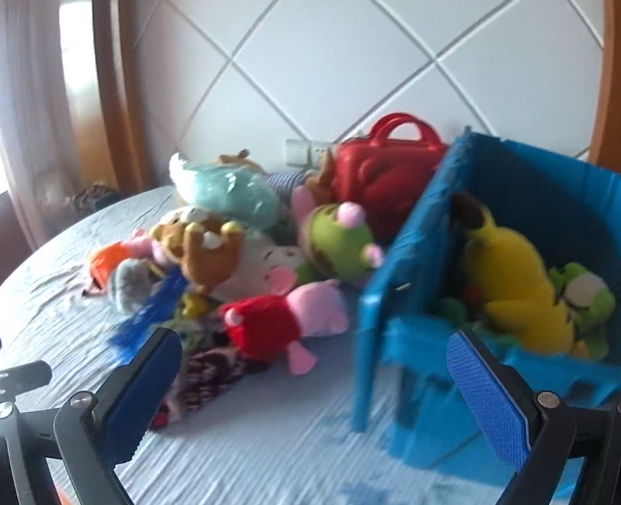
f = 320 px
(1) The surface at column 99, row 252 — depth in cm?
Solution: 62.9
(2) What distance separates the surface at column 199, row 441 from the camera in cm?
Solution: 38.4
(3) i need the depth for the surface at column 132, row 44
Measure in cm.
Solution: 89.1
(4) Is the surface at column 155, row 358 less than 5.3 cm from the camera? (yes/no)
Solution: No
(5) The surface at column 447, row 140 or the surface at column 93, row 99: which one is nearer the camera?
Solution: surface at column 447, row 140
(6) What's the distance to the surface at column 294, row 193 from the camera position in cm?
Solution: 59.7
